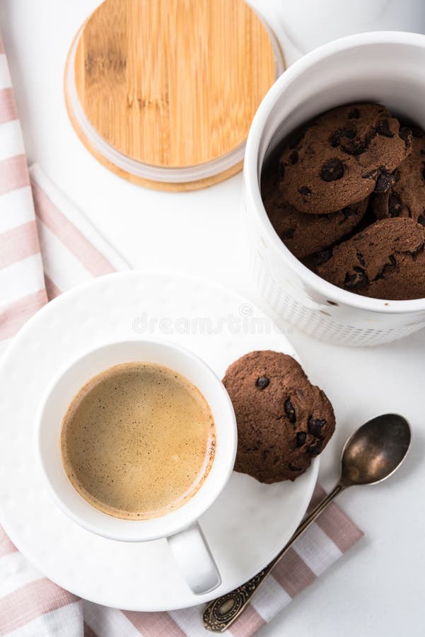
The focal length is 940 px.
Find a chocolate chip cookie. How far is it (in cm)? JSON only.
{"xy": [276, 415], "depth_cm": 40.2}
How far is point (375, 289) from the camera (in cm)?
38.0
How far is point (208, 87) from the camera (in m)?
0.437
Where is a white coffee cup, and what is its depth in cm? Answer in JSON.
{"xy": [165, 524], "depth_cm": 37.0}
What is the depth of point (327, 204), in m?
0.376
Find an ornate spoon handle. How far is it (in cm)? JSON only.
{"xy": [245, 592], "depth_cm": 42.6}
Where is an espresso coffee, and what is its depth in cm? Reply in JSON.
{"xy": [137, 440], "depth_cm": 40.5}
